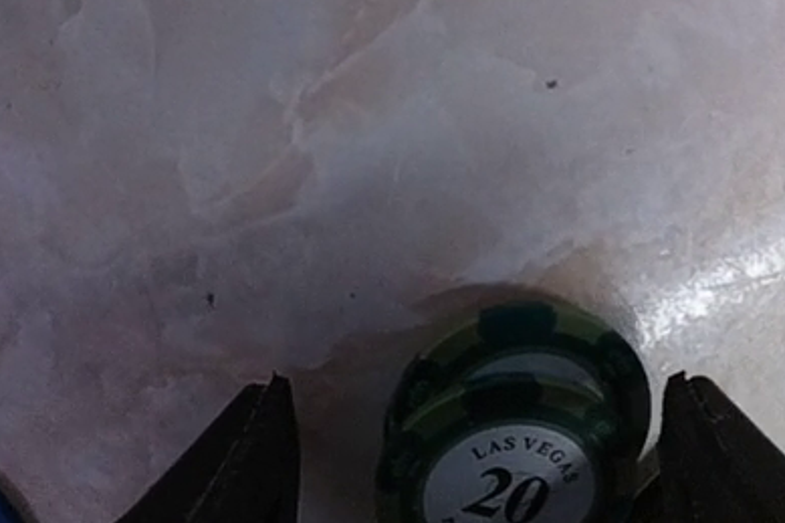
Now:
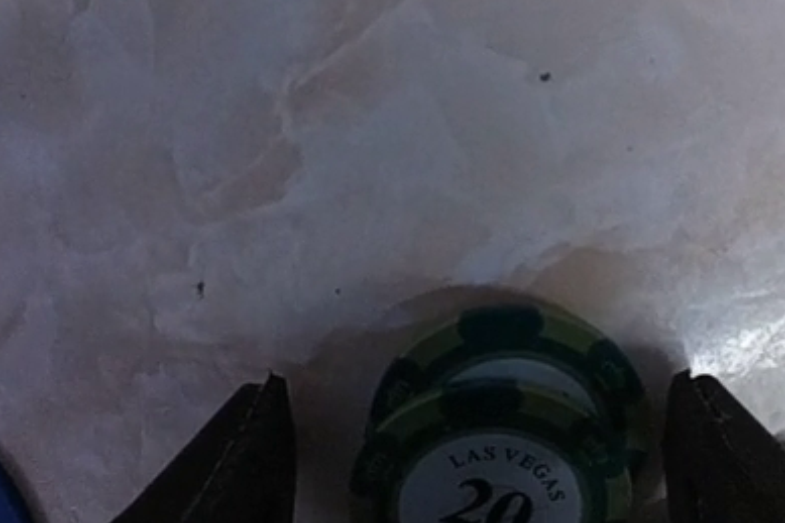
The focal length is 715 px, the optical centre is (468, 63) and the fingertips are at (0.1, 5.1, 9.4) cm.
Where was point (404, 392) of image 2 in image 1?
[425, 391]
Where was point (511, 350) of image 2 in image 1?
[527, 345]
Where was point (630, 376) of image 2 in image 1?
[634, 364]
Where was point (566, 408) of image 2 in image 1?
[579, 397]
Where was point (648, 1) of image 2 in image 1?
[647, 11]
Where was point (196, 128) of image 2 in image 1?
[202, 137]
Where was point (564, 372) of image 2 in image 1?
[575, 363]
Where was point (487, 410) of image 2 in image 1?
[508, 404]
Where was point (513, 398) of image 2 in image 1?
[532, 391]
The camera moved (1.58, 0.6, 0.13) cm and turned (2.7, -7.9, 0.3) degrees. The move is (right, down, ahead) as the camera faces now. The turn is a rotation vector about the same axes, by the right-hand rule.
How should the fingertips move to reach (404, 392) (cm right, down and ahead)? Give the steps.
Same point in image 1: (425, 391)
Lens distortion: significant, but it mostly cancels in the depth
With the camera's turn undone = (425, 391) rotated by (-2.7, 7.9, -0.3) degrees = (526, 433)
Disparity in x = 526 - 404 = 122 px
Pixels from centre = 526 - 468 = 58 px
Depth = (focal length * move right - pixels from centre * move ahead) / disparity = (715 * 1.58 - 58 * 0.13) / 122 = (1129.7 - 7.54) / 122 = 1122.16 / 122 = 9.2 cm
Right of the camera: about -0.9 cm
Down from the camera: about 4.6 cm
From the fingertips = (right, down, depth) - fingertips = (-0.9, 4.6, 9.2) - (0.1, 5.1, 9.4) = (-1.0, -0.5, -0.2) cm
Between the fingers? yes
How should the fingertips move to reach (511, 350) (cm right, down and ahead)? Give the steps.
Same point in image 1: (527, 345)
Lens distortion: significant, but it mostly cancels in the depth
With the camera's turn undone = (527, 345) rotated by (-2.7, 7.9, -0.3) degrees = (632, 391)
Disparity in x = 632 - 511 = 121 px
Pixels from centre = 632 - 468 = 164 px
Depth = (focal length * move right - pixels from centre * move ahead) / disparity = (715 * 1.58 - 164 * 0.13) / 121 = (1129.7 - 21.32) / 121 = 1108.38 / 121 = 9.2 cm
Right of the camera: about 0.6 cm
Down from the camera: about 3.9 cm
From the fingertips = (right, down, depth) - fingertips = (0.6, 3.9, 9.2) - (0.1, 5.1, 9.4) = (0.5, -1.2, -0.2) cm
Between the fingers? maybe
